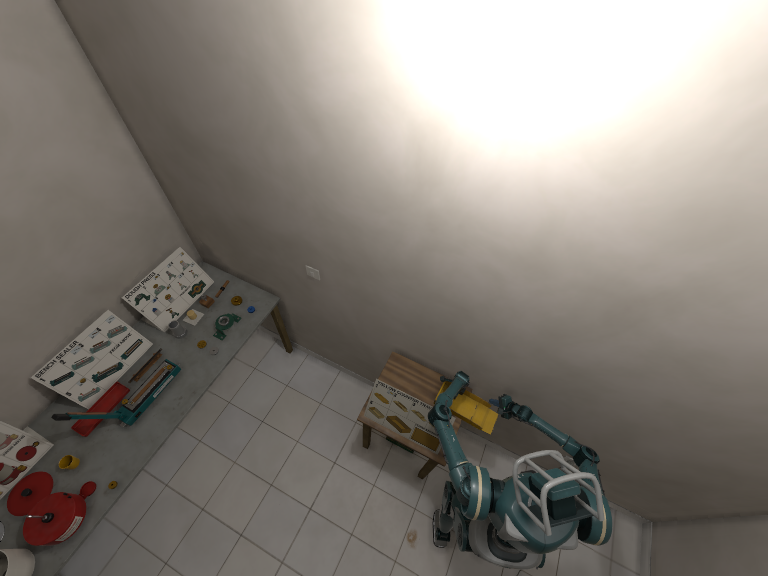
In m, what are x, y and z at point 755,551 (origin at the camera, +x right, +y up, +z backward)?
(1.664, -1.180, -1.598)

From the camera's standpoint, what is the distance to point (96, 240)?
1736 millimetres

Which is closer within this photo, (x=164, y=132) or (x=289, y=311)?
(x=164, y=132)

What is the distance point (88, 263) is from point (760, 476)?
310.5cm

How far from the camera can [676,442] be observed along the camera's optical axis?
5.002ft

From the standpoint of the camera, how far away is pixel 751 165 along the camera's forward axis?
723mm

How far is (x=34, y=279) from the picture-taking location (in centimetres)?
155.8

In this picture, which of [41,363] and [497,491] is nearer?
[497,491]

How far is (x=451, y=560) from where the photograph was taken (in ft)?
7.090

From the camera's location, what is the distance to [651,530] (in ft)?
7.301

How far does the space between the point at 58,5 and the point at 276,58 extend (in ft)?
3.126

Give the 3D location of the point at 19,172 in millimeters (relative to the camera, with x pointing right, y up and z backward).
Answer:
(-1398, 443, -1368)

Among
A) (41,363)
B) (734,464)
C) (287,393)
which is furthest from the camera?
(287,393)

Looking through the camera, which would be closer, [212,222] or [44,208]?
[44,208]

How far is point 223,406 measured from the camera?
2617 millimetres

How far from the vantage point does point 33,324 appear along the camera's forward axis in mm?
1627

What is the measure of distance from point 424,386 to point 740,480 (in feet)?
4.598

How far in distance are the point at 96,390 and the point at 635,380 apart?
2506 millimetres

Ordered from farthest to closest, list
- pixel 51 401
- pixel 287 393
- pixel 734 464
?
pixel 287 393 → pixel 51 401 → pixel 734 464

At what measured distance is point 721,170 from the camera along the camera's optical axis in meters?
0.752

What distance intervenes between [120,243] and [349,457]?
1.901 m

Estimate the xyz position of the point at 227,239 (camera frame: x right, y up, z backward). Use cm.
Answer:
(-89.5, 27.7, -204.0)

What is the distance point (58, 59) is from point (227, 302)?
1334 millimetres
